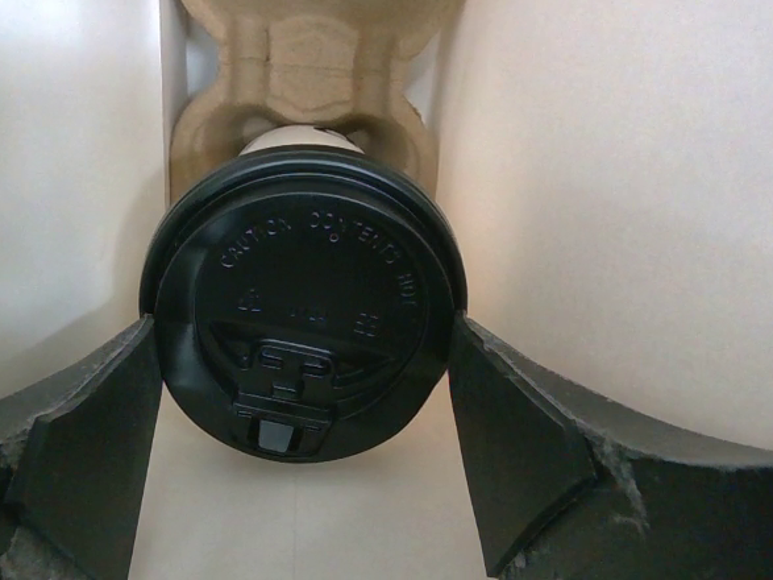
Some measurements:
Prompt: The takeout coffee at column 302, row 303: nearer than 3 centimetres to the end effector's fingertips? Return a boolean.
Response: True

